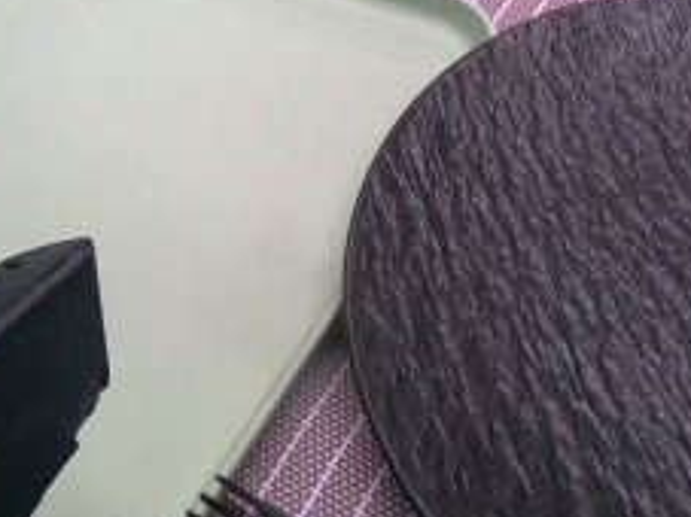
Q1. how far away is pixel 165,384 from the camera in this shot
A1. Pixel 165,384 sits about 0.203 m away.

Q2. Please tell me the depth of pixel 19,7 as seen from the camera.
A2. Close to 0.301 m.

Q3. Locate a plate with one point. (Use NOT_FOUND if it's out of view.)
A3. 686,269

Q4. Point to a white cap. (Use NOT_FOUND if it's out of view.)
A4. NOT_FOUND

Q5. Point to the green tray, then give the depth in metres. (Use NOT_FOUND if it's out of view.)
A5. 16,132, 0.262 m

